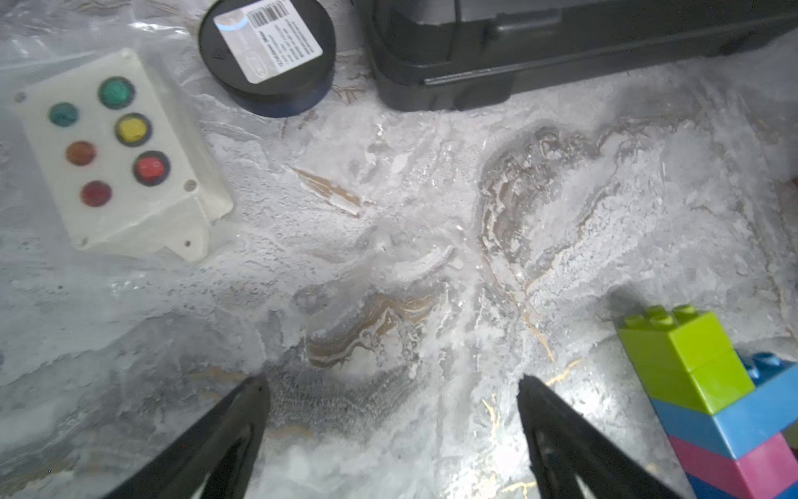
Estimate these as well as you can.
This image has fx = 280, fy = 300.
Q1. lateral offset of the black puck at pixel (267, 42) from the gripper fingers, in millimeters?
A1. Just about 78 mm left.

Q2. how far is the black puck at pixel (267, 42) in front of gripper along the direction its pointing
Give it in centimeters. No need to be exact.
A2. 14 cm forward.

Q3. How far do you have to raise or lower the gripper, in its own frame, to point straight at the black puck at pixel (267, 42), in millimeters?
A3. Move the gripper 110 mm up.

